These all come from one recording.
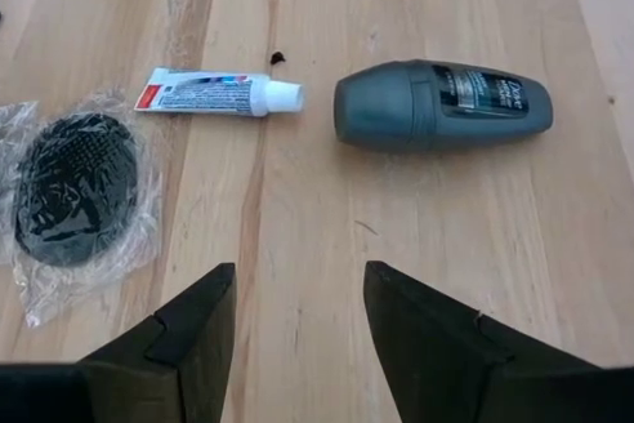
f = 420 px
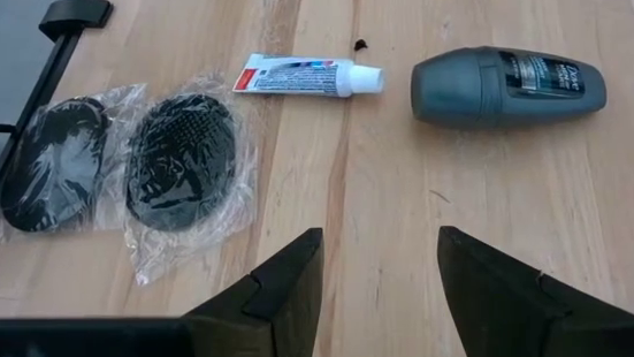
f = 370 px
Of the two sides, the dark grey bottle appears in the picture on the right.
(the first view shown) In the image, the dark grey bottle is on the right.
